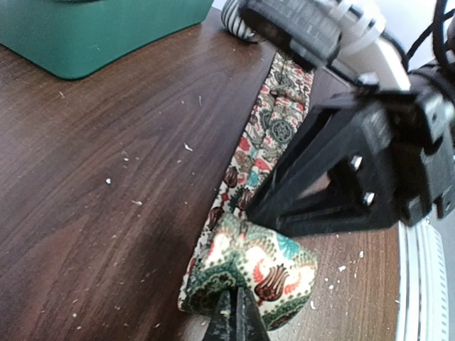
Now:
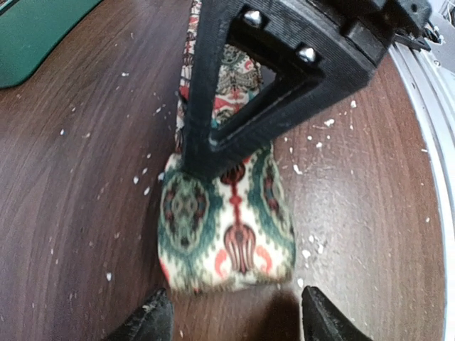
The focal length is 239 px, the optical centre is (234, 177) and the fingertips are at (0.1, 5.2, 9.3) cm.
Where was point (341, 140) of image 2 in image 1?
[346, 285]
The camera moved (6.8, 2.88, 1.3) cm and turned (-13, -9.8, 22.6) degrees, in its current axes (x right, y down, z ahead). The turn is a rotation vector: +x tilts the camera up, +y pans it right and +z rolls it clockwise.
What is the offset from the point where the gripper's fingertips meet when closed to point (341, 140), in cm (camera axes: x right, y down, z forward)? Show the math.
Match in image 1: (346, 285)
Lens distortion: too large to triangulate
Depth by eye ≈ 14.4 cm
Right of the camera ≈ 7.0 cm
Down from the camera ≈ -2.4 cm
Offset = (right, down, depth) - fingertips = (7.0, -2.4, 14.4) - (0.1, 5.2, 9.3) = (6.9, -7.6, 5.1) cm
Between the fingers? no
